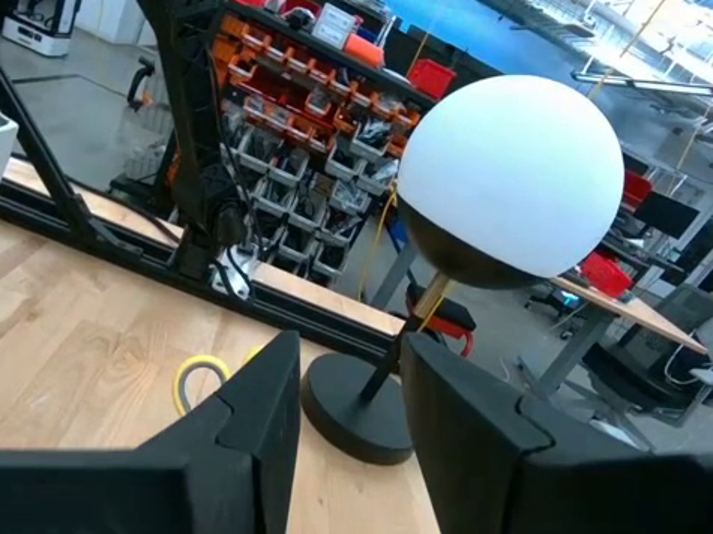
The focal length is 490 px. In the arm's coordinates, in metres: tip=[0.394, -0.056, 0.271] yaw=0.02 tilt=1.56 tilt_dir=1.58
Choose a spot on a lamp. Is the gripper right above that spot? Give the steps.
Lamp: at (502, 191)
Spot straight below the gripper: below the image
Error right in the image ≈ 0.153 m
Error up in the image ≈ 0.299 m
Image right, in the arm's axes = (cos(yaw), sin(yaw)) = (cos(0.02), sin(0.02)) = (1.000, 0.020)
Image up, in the arm's axes = (-sin(yaw), cos(yaw)) = (-0.020, 1.000)
Move = error right × image right + error up × image up = 0.153 × (1.000, 0.020) + 0.299 × (-0.020, 1.000) = (0.147, 0.302) m
Target = tip + move = (0.394, -0.056) + (0.147, 0.302) = (0.541, 0.246) m
Length of the move = √(0.147² + 0.302²) = 0.336 m
Lined up (within 0.02 m)? 0.336 ≥ 0.02, so no
